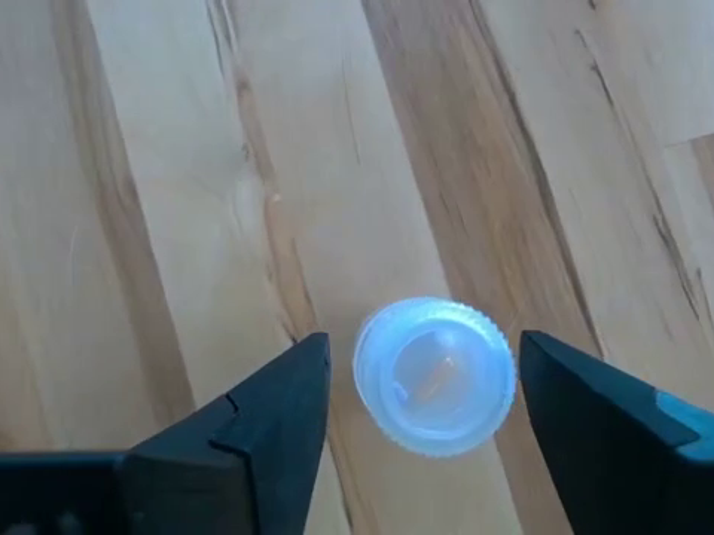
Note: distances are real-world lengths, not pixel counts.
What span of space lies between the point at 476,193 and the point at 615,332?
0.067 meters

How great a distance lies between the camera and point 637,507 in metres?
0.063

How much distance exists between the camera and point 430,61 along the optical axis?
164 millimetres

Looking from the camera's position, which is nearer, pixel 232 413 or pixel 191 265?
pixel 232 413

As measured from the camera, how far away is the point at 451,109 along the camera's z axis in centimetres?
16.3

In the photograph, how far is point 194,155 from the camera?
161 millimetres

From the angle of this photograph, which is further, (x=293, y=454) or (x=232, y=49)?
(x=232, y=49)

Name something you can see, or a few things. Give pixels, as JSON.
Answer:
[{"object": "capped bottle", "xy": [433, 376]}]

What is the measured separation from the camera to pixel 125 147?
6.32 inches

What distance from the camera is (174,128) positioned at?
0.529 feet

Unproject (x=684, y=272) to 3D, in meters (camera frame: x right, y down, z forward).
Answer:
(0.115, 0.002, 0.161)

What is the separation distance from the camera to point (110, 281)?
158mm

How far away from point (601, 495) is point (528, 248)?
100mm

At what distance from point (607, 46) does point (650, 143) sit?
0.038m

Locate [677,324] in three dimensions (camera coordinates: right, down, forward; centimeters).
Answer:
(11.1, 2.0, 15.9)

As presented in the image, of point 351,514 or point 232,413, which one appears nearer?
point 232,413

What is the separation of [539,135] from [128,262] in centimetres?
14.3

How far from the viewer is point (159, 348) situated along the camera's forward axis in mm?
157
